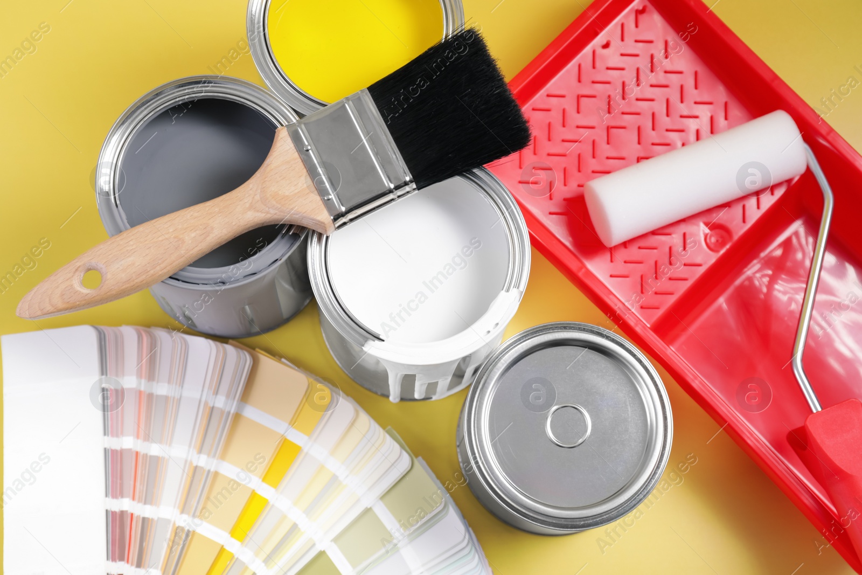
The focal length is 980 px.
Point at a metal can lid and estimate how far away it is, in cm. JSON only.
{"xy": [567, 427], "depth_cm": 47.0}
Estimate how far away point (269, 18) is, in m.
0.467
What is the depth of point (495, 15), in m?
0.541
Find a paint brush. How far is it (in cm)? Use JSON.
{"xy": [321, 170], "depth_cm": 41.4}
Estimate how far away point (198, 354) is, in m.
0.477
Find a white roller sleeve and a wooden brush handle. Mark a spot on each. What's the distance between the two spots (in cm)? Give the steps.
White roller sleeve: at (696, 177), depth ≈ 49.3 cm
Wooden brush handle: at (185, 236), depth ≈ 39.7 cm
Offset in the image plane ≈ 23.6 cm
Depth offset = 49.3 − 39.7 = 9.6 cm
Straight-line distance = √(offset in the image plane² + depth offset²) = √(23.6² + 9.6²) = 25.5 cm
